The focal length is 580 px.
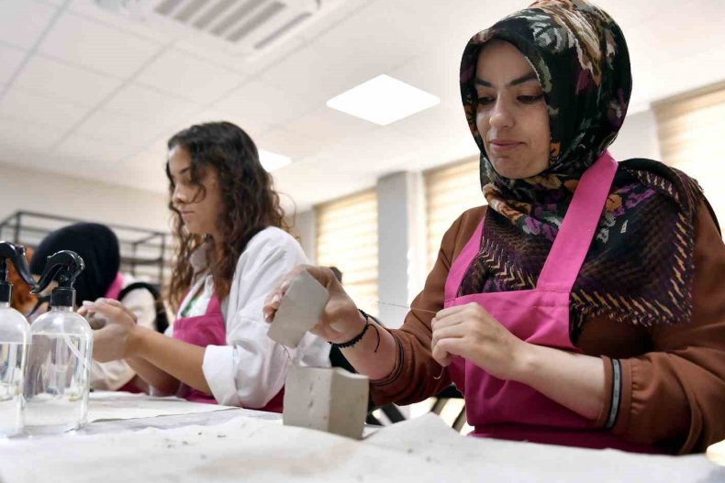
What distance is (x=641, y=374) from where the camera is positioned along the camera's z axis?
2.22 feet

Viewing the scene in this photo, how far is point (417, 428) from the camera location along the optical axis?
0.64 metres

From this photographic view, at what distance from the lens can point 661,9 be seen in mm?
2759

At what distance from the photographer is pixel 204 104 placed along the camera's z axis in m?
3.74

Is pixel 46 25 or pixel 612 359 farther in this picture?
pixel 46 25

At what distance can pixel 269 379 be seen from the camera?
1154 millimetres

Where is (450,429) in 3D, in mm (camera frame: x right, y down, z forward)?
(95, 205, 640)

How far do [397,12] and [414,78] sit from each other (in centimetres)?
70

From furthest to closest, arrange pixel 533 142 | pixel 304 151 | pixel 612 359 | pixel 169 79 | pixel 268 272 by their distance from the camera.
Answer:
pixel 304 151 → pixel 169 79 → pixel 268 272 → pixel 533 142 → pixel 612 359

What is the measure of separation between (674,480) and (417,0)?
2532 mm

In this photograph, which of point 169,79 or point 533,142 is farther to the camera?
point 169,79

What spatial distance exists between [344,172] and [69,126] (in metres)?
2.21

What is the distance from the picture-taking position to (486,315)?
0.71 m

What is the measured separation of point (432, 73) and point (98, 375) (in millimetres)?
2469

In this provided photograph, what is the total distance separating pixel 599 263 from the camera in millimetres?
776

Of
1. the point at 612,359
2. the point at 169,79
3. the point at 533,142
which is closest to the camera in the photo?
the point at 612,359

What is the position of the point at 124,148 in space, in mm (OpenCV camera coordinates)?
(-1872, -728, 4547)

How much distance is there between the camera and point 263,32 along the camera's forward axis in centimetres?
287

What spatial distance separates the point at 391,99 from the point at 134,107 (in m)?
1.68

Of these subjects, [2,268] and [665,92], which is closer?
[2,268]

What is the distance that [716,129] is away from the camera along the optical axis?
3592 millimetres

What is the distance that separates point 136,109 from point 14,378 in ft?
11.3

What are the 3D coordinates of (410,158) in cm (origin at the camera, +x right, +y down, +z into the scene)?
(40, -69, 481)
